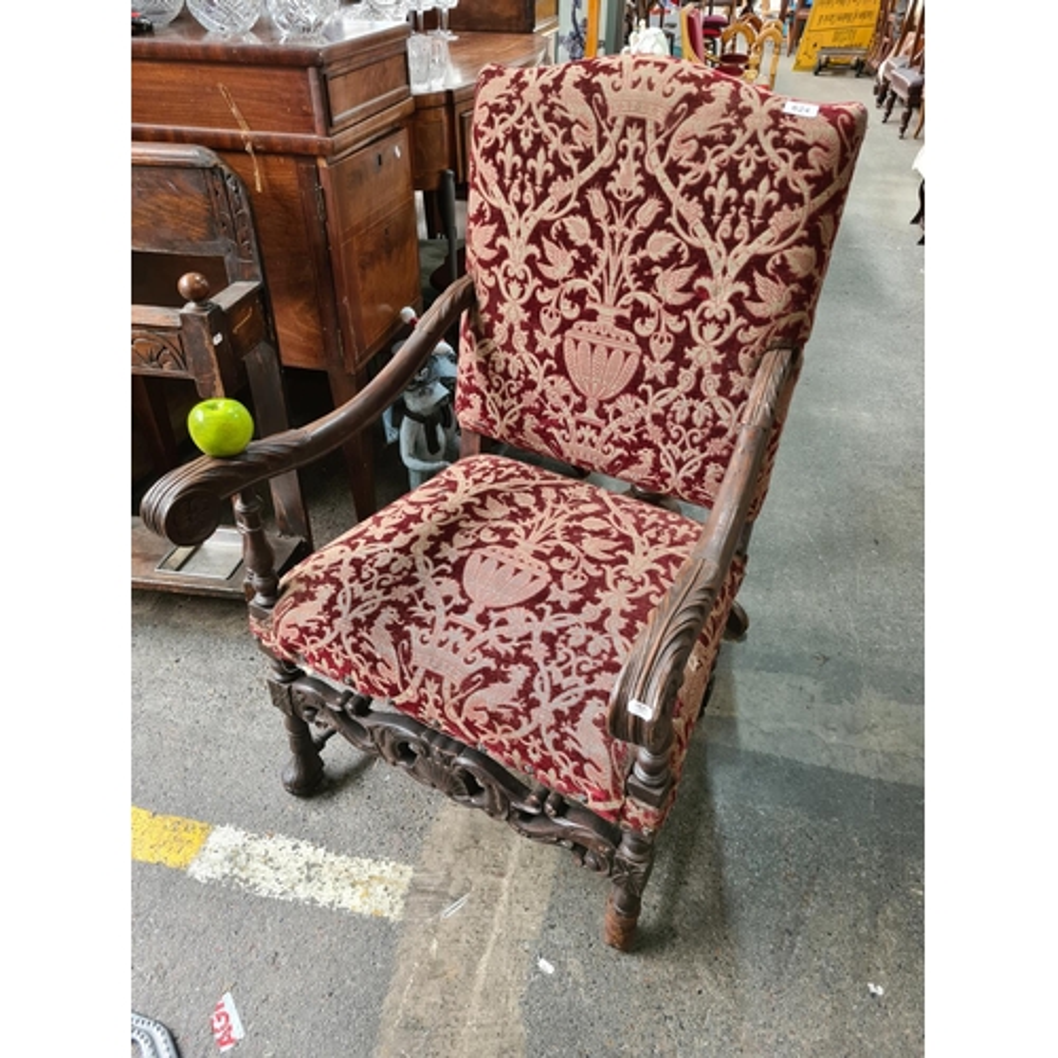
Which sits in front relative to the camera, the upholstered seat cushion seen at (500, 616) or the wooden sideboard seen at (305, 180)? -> the upholstered seat cushion
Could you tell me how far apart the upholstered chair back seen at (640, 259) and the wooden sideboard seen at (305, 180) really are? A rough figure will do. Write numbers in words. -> sixty-five centimetres
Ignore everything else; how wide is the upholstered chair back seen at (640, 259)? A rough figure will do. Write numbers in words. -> fifty-eight centimetres
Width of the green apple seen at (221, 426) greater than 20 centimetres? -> no
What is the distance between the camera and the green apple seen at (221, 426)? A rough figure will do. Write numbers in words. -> one hundred thirty-three centimetres
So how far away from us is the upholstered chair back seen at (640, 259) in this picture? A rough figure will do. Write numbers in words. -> one hundred forty-eight centimetres
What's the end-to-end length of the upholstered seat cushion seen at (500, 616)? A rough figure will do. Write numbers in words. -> fifty-eight centimetres
